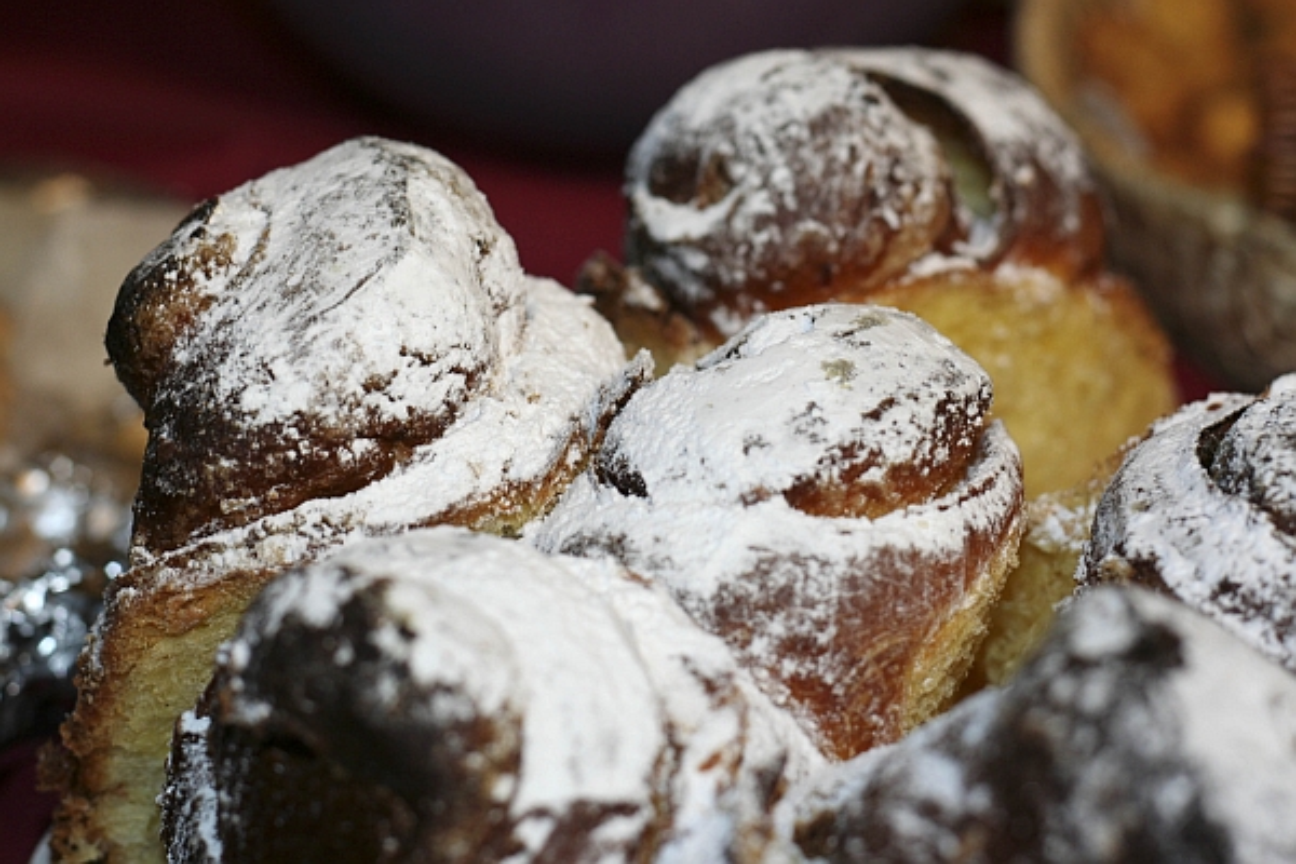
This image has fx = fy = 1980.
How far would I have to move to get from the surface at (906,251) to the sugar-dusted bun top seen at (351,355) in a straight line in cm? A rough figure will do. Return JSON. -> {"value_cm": 11}
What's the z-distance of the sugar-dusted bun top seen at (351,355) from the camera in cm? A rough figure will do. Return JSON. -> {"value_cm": 25}
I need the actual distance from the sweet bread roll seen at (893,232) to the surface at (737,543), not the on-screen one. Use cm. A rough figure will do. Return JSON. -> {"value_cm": 10}
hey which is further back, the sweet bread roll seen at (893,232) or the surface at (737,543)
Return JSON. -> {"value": "sweet bread roll seen at (893,232)"}
